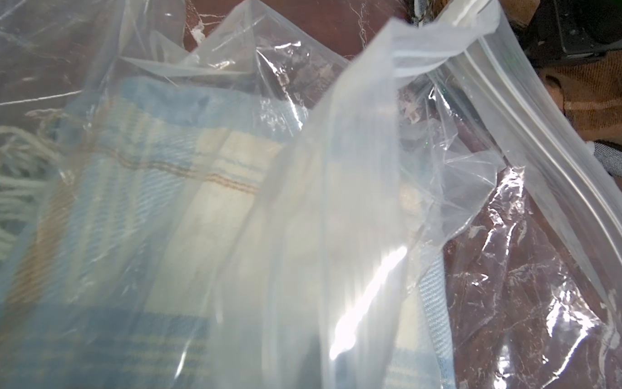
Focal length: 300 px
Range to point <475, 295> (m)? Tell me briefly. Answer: 0.25m, roughly.
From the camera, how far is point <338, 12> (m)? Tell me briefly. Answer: 0.35m from the camera.
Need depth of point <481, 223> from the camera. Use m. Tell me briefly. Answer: Maybe 0.28m.
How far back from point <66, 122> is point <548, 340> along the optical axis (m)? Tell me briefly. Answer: by 0.05m
